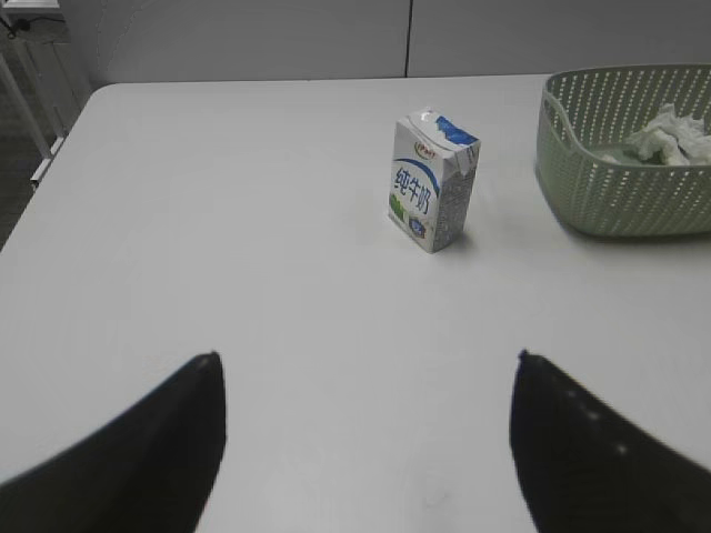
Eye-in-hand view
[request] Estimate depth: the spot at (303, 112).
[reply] I'd say 67.0cm.
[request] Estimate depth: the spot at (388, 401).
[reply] I'd say 38.5cm.
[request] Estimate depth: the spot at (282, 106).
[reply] I'd say 68.3cm.
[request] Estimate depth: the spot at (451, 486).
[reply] I'd say 34.2cm.
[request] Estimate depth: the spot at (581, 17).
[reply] I'd say 70.1cm.
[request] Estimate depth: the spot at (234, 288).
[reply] I'd say 46.2cm.
